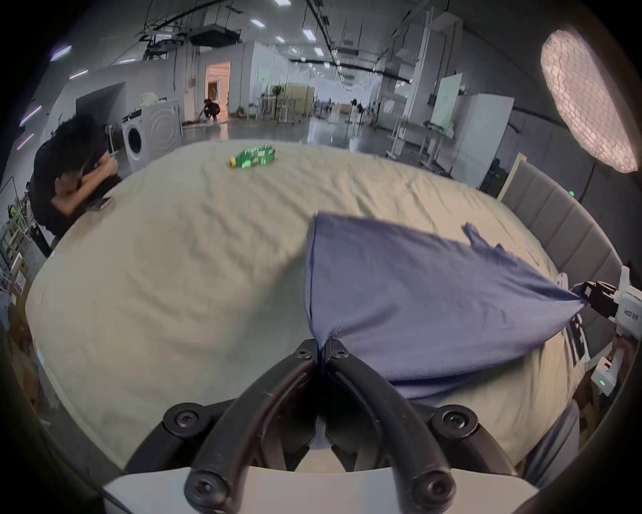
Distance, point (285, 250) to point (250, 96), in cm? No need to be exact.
692 cm
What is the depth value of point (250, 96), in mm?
4370 mm
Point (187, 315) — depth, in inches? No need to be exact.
7 in
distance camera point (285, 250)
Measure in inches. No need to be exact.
11 in
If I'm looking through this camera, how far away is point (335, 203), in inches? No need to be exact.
16 in
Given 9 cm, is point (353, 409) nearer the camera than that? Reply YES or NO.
YES
